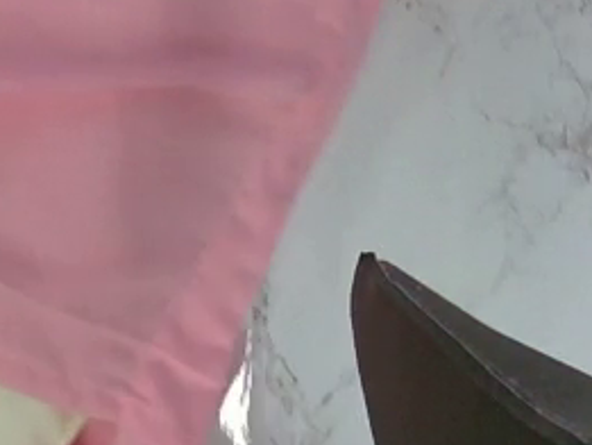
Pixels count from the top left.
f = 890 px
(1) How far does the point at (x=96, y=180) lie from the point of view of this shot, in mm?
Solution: Approximately 282 mm.
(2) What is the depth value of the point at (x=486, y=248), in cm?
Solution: 35.7 cm.
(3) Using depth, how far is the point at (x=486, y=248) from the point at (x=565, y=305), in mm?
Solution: Close to 39 mm.
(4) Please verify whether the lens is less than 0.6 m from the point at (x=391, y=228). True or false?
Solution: True.
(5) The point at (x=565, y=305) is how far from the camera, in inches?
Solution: I'd say 14.4 in.
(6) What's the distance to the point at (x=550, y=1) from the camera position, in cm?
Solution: Around 35.3 cm.
